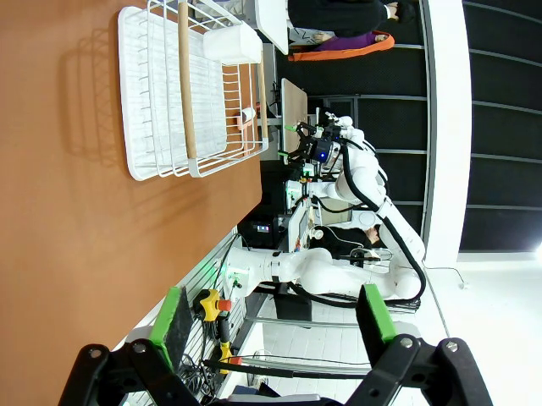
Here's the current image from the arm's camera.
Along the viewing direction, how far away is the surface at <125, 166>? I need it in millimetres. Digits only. 473
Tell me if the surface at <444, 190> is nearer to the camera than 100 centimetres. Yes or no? No
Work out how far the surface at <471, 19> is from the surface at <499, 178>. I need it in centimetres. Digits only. 180.4
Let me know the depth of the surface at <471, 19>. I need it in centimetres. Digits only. 233.0
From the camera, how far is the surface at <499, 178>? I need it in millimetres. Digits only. 2816
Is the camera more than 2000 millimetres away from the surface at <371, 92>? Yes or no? Yes
